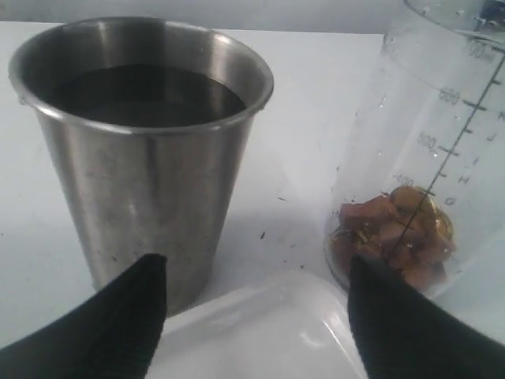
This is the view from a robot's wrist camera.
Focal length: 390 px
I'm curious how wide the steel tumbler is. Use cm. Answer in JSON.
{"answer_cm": 7.4}

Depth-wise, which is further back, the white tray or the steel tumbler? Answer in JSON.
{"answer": "white tray"}

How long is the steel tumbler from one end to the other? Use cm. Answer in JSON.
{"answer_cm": 10.4}

